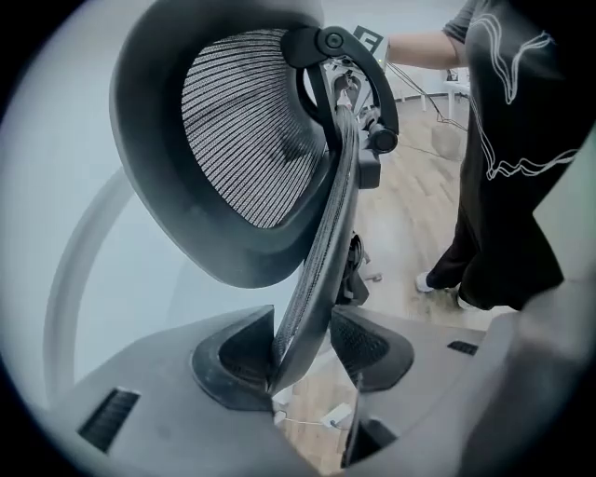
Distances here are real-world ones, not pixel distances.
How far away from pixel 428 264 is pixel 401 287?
249 millimetres

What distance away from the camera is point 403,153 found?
4.202ft

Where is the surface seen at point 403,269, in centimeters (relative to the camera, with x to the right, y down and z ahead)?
(70.4, 21.5, 81.0)

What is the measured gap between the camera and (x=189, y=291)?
0.832 meters

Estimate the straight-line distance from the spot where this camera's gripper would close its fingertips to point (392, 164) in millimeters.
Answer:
1776

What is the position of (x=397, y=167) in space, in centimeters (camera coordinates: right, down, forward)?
(104.7, -75.8, 123.4)

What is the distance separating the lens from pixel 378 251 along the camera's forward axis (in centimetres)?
96.0

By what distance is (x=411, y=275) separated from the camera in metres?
0.769

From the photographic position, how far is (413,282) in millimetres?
744

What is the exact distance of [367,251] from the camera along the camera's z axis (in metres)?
1.001

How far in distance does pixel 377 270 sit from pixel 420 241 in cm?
38.7

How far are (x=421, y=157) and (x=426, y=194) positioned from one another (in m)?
0.585

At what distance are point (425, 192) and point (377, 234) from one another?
62.1 centimetres

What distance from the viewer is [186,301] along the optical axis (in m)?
0.791

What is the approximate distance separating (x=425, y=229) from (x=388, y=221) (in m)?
0.290

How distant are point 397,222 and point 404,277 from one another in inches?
17.36

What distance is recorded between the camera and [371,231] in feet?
3.475

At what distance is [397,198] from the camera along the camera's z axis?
42.29 inches

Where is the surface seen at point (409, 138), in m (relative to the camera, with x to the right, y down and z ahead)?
(1.470, -1.334, 1.355)
